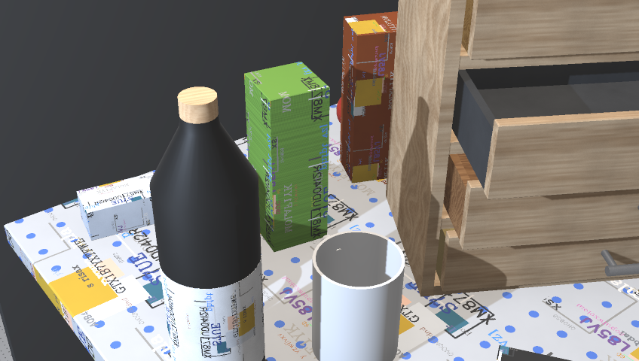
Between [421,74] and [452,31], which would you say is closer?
[452,31]

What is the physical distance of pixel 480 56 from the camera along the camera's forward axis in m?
0.740

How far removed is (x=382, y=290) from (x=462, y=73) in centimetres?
21.9

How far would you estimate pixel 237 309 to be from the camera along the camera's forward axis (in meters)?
0.708

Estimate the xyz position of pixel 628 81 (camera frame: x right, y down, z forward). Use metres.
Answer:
(0.336, -0.108, 0.907)

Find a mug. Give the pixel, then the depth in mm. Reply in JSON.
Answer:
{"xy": [355, 309], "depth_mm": 764}

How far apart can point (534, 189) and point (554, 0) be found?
0.164 meters

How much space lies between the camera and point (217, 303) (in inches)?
27.36

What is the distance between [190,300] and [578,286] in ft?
1.507

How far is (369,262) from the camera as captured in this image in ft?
2.749

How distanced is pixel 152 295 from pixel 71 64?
35.1 cm

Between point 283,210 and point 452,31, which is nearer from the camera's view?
point 452,31

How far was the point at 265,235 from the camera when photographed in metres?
0.984

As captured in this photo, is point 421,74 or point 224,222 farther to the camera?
point 421,74

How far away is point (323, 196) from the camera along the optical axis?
961 mm

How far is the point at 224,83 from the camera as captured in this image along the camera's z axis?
4.079 ft

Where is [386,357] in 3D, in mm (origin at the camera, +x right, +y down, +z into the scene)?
(66, 174, 815)

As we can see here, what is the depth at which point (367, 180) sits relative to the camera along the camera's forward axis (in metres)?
1.095
